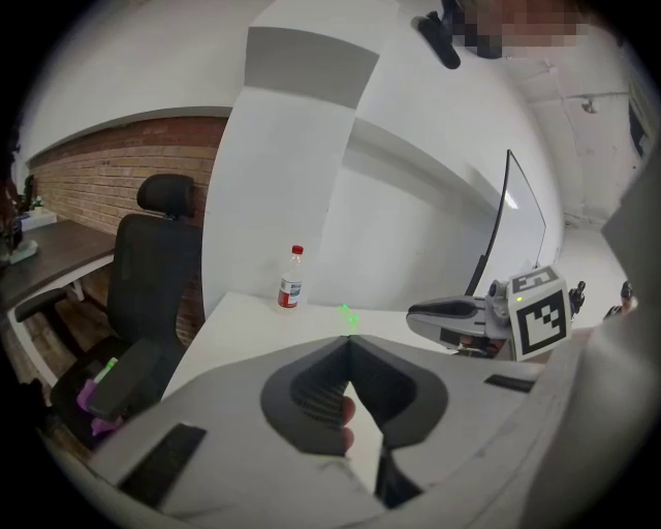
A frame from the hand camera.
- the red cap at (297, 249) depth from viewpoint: 0.430 metres
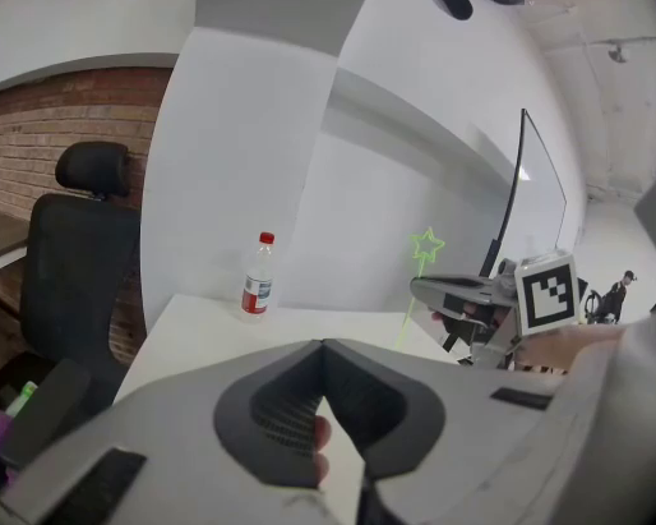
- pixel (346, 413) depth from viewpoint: 0.087 metres
